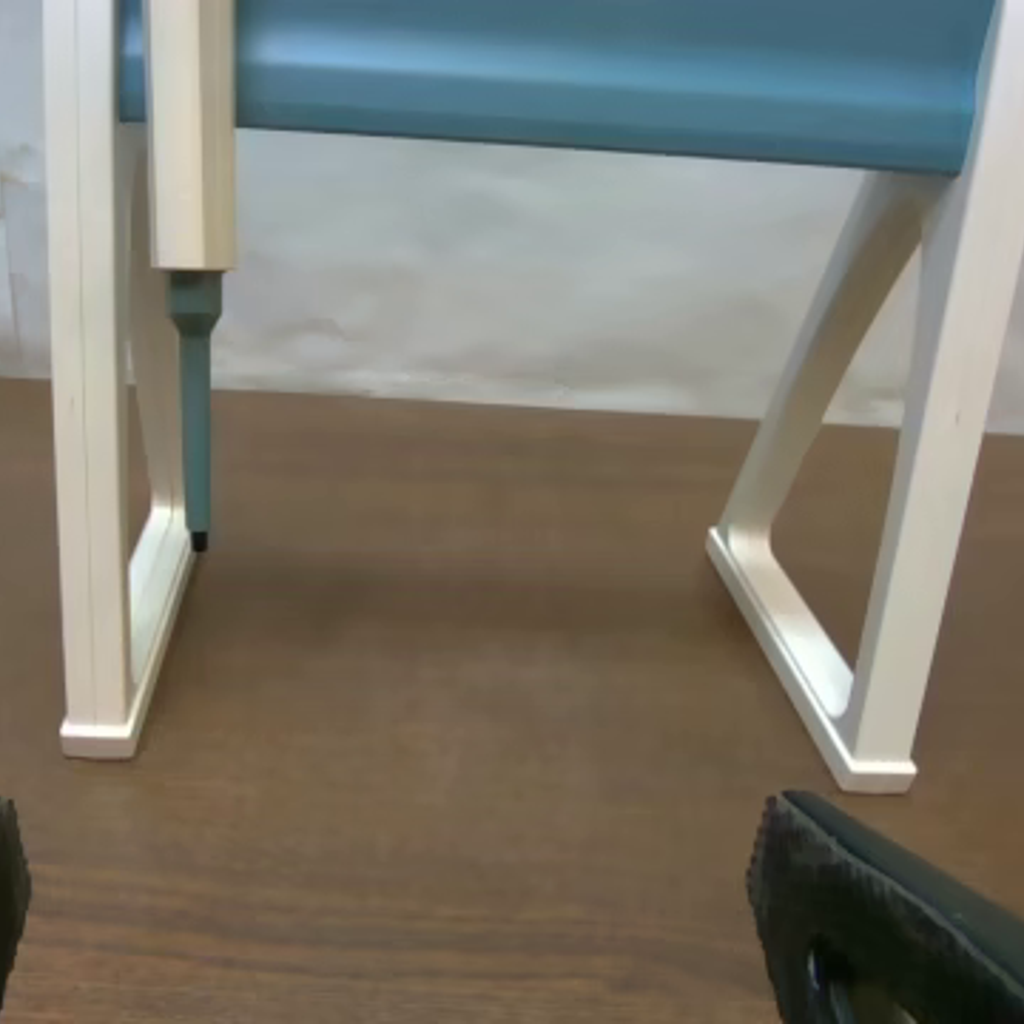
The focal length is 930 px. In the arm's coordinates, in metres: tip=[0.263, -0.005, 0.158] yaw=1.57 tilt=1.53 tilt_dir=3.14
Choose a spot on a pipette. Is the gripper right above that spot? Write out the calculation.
Pipette: at (189, 257)
Where the gripper would land: below the picture
Error right in the picture: about -0.057 m
Error up in the picture: about 0.181 m
Picture right, in the arm's axes = (cos(yaw), sin(yaw)) = (cos(1.57), sin(1.57)) = (0.001, 1.000)
Picture up, in the arm's axes = (-sin(yaw), cos(yaw)) = (-1.000, 0.001)
Move = error right * picture right + error up * picture up = -0.057 * (0.001, 1.000) + 0.181 * (-1.000, 0.001) = (-0.181, -0.057) m
New position = tip + move = (0.263, -0.005) + (-0.181, -0.057) = (0.082, -0.062) m
Length of the move = sqrt((-0.181)^2 + (-0.057)^2) = 0.190 m
Lined up (within 0.02 m)? 0.190 >= 0.02, so no
